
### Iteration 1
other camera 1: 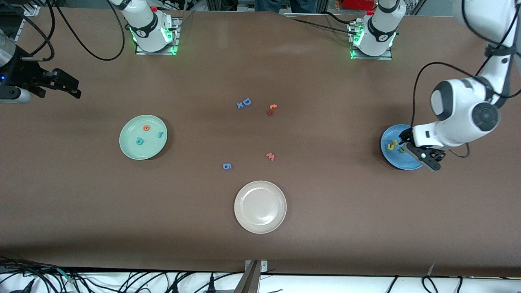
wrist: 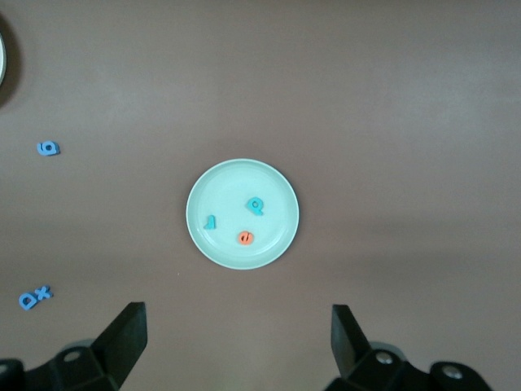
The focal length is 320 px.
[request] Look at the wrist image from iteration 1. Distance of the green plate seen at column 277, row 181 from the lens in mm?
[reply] 557 mm

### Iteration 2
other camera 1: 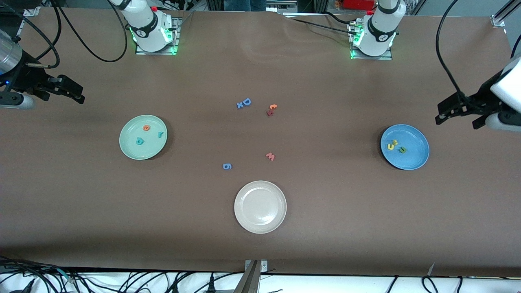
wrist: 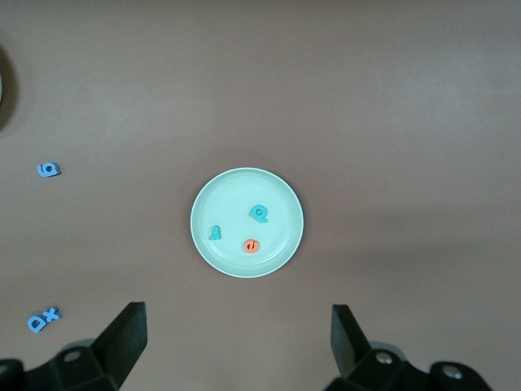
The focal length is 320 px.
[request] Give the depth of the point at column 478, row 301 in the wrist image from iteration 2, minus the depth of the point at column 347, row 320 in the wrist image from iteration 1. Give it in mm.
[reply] 470 mm
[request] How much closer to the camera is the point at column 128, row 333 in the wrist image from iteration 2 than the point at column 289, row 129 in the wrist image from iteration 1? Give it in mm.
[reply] 426 mm
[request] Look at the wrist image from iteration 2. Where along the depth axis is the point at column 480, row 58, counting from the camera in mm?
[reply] 538 mm
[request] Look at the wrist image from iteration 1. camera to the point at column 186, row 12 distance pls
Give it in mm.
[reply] 527 mm
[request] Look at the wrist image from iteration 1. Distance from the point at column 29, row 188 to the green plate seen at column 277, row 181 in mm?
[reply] 456 mm
